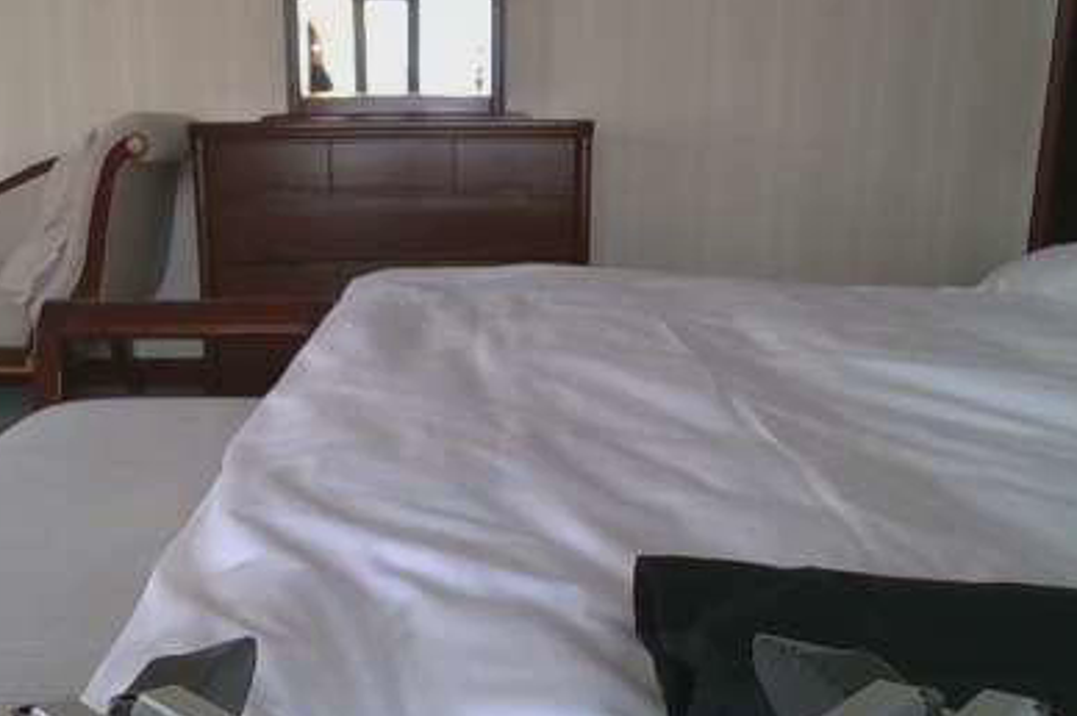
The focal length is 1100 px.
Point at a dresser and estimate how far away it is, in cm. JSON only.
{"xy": [312, 201], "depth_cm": 319.7}
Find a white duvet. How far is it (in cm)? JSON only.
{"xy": [423, 525], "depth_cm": 65.9}
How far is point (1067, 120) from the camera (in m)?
3.508
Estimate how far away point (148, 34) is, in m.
3.511
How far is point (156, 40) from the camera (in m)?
3.516
